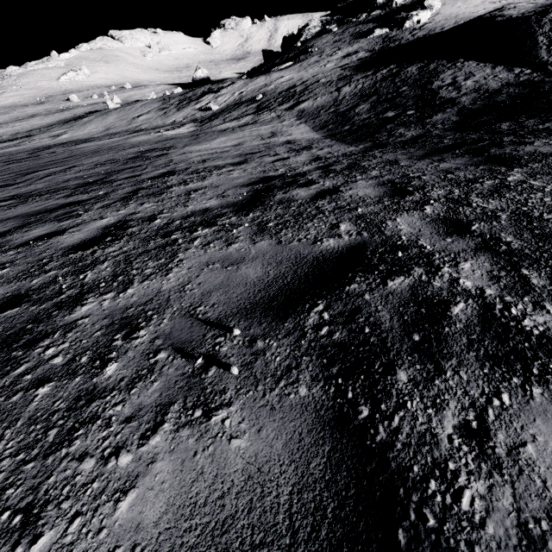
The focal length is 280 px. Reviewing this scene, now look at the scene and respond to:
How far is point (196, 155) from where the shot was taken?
9852mm

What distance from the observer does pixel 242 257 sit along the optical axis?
8.57ft

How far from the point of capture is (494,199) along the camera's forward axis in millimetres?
3051

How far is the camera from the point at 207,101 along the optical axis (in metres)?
27.0

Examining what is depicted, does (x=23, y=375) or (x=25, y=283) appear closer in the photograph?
(x=23, y=375)

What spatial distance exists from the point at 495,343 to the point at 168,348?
5.86ft

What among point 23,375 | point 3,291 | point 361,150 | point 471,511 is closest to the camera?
point 471,511

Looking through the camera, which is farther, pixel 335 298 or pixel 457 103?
pixel 457 103

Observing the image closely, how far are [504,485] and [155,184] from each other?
275 inches

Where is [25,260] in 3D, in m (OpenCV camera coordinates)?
(-2.97, -0.19, 3.27)

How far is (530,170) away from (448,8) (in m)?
47.2

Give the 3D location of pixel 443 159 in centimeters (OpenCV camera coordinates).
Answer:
(319, -221, 525)

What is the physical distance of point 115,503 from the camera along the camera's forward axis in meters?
1.01

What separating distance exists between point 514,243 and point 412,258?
819mm

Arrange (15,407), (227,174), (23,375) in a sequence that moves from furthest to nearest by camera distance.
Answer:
(227,174) > (23,375) > (15,407)

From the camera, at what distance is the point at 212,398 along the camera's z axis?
4.39 ft

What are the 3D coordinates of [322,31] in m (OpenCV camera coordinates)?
(7.76, -41.11, 46.41)

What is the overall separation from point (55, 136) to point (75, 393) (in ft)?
121

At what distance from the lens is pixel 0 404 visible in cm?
147

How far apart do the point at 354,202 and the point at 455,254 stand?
5.65ft

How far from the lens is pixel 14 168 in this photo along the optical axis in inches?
496

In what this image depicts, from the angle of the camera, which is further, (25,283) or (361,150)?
(361,150)

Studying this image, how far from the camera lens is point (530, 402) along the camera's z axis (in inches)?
44.3
